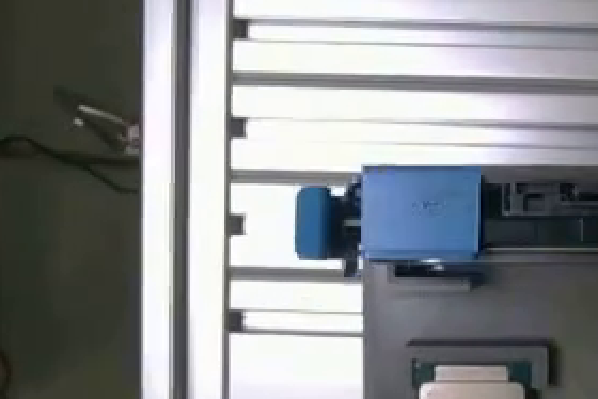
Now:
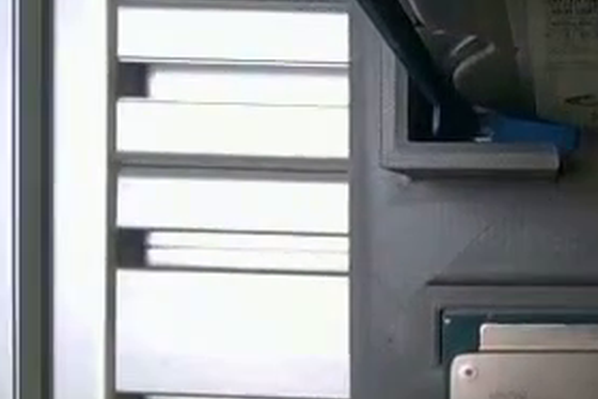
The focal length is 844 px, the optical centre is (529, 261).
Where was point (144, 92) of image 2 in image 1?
[243, 231]
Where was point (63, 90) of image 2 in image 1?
[198, 229]
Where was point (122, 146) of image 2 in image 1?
[233, 262]
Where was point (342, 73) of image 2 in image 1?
hidden
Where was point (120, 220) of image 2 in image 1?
[231, 305]
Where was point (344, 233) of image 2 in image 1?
[360, 312]
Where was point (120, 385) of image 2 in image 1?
out of view
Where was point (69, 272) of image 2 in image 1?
[201, 333]
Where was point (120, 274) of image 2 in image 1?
[231, 335]
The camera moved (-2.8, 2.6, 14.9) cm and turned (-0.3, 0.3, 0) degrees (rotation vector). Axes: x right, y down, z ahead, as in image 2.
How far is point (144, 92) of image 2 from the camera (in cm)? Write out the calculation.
In image 1: (243, 231)
Lens distortion: small
With the camera's turn undone = (243, 231) rotated by (0.3, -0.3, 0) degrees = (238, 227)
Disparity in y = 227 - 92 = 135 px
Pixels from centre = 227 - 261 = -34 px
Depth = (focal length * move down - pixels from centre * move ahead) / disparity = (844 * 2.6 - (-34) * 14.9) / 135 = (2194.4 - (-506.6)) / 135 = 2701 / 135 = 20.0 cm
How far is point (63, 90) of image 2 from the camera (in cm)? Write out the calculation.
In image 1: (198, 229)
Lens distortion: too large to triangulate
Depth by eye ≈ 20.0 cm
